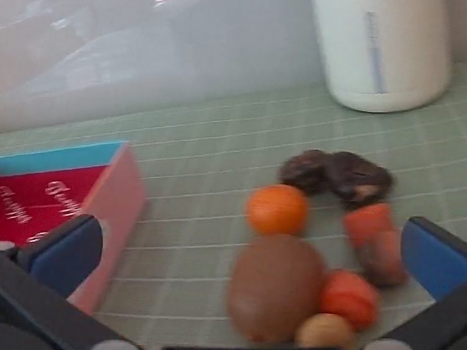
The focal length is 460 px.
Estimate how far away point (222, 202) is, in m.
0.357
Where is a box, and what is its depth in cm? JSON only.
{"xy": [13, 198], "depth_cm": 40.6}
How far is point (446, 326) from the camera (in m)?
0.061
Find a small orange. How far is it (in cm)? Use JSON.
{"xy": [275, 209], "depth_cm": 28.4}
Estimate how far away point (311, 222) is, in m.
0.308
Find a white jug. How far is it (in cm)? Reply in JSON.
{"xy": [379, 7], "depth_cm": 38.5}
